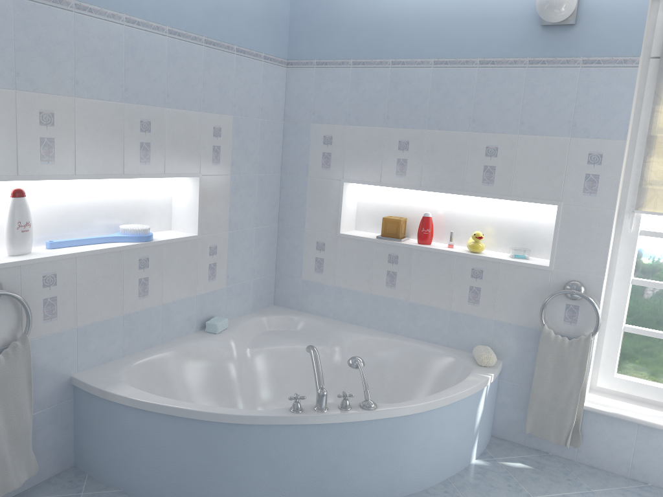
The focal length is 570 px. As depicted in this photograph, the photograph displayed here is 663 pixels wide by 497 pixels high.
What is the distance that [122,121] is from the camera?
2608 millimetres

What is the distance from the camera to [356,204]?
146 inches

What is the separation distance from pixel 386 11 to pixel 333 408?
2192mm

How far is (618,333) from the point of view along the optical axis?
9.90ft

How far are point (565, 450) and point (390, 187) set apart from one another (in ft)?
5.80

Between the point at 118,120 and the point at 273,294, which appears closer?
the point at 118,120

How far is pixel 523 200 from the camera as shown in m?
2.99

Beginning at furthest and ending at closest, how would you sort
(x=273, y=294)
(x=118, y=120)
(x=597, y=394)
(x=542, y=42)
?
(x=273, y=294)
(x=597, y=394)
(x=542, y=42)
(x=118, y=120)

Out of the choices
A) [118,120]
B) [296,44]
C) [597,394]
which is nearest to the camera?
[118,120]

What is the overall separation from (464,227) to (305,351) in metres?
1.19

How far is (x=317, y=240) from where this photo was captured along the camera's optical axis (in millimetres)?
3663

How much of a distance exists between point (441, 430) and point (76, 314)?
1.74 m

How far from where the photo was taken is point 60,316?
248cm

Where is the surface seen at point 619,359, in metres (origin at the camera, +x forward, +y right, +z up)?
(3.04, 1.53, -0.59)

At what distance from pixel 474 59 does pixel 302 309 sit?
6.08 feet

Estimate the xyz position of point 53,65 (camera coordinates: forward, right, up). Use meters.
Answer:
(2.28, -1.11, 0.73)

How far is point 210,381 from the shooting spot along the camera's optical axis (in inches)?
122

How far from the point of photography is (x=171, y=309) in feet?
10.0

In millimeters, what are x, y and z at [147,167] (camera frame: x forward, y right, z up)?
(2773, -890, 389)

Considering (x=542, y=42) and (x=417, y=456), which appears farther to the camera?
(x=542, y=42)

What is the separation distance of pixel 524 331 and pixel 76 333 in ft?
7.33

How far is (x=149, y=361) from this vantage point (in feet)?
9.41

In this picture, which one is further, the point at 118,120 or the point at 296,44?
the point at 296,44
